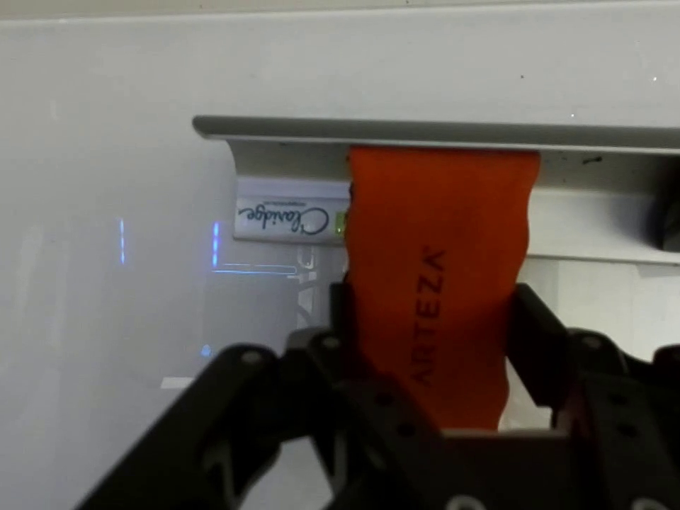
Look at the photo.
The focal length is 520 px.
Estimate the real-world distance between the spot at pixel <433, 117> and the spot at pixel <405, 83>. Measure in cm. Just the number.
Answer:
1.8
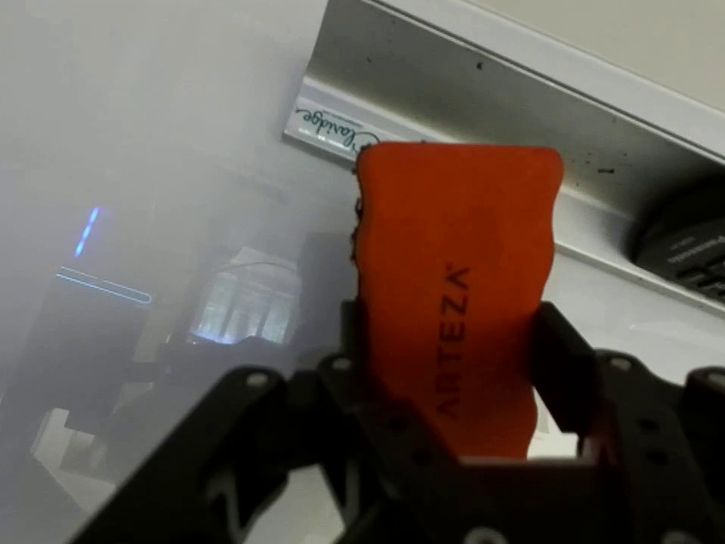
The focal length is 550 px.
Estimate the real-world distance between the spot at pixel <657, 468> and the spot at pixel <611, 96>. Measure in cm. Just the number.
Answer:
14.4
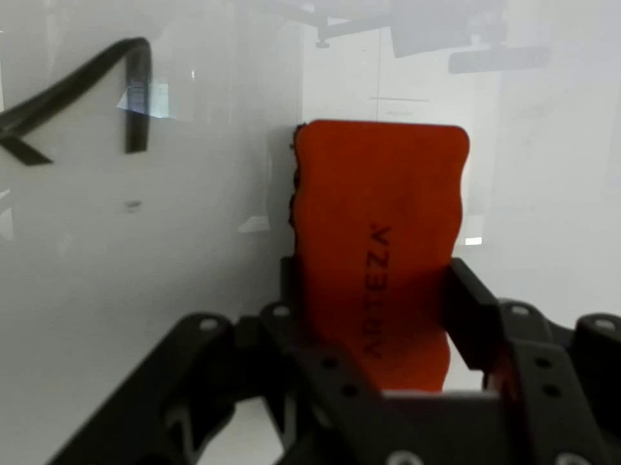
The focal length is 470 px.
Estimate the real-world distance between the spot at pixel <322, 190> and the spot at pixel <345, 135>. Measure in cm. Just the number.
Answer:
1.8
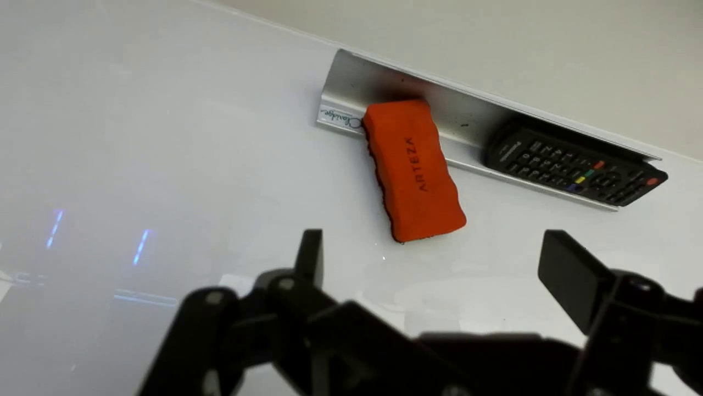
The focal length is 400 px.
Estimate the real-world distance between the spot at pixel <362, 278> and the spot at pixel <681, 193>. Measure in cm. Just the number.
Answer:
40.6
